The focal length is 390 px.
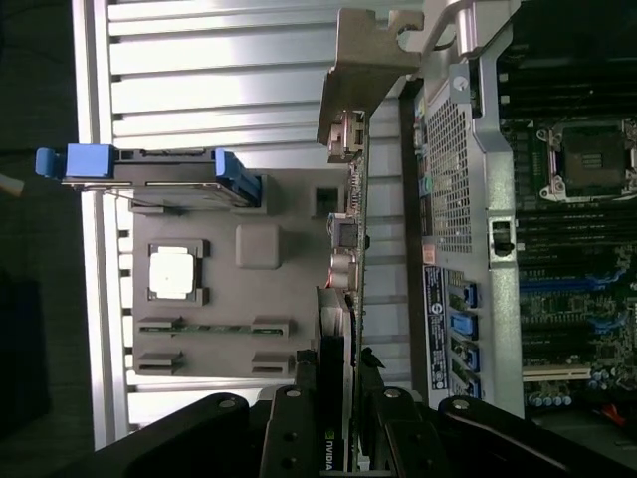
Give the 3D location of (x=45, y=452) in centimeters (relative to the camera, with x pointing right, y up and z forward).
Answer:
(-87.5, -67.2, 124.6)

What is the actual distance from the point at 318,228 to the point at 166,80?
0.717 ft

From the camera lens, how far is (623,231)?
1.202 ft

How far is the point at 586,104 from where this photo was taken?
1.203 feet

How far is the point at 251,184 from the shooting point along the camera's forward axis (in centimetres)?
31.7

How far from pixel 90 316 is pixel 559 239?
1.546ft

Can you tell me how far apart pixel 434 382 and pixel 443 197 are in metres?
0.184

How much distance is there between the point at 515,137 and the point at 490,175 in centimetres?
18.0

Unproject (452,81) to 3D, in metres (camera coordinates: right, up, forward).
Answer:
(0.083, 0.100, 0.239)

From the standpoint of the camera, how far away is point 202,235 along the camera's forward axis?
391 millimetres

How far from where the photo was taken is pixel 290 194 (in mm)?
390

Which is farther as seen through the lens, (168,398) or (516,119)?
(168,398)

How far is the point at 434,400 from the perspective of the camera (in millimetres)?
374

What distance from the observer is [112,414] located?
1.319 feet

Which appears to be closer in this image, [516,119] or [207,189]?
[207,189]

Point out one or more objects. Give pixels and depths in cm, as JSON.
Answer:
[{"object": "edge-on gpu", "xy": [339, 349], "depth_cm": 13.1}]

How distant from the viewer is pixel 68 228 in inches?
49.00

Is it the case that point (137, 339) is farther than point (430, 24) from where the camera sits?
Yes
